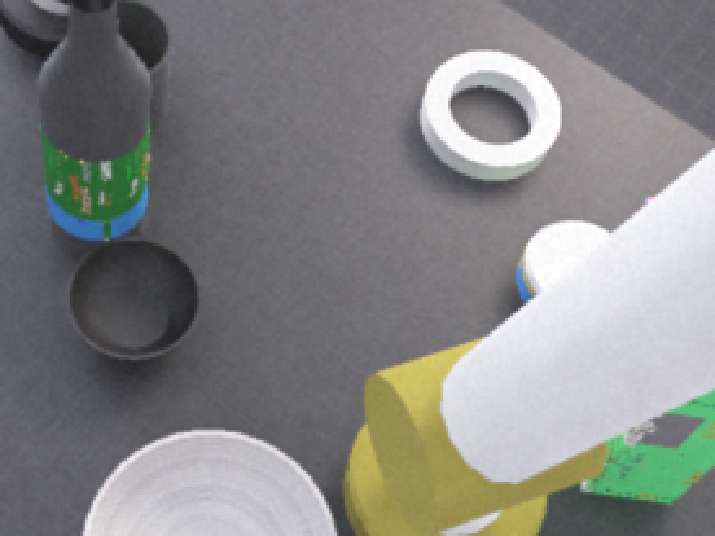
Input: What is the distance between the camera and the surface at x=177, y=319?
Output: It's about 1058 mm away.
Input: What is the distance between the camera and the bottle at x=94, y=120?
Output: It's about 910 mm away.
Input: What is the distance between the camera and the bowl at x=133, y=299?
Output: It's about 1066 mm away.
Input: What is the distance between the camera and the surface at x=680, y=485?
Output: It's about 1026 mm away.
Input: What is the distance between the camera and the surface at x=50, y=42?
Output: It's about 1134 mm away.
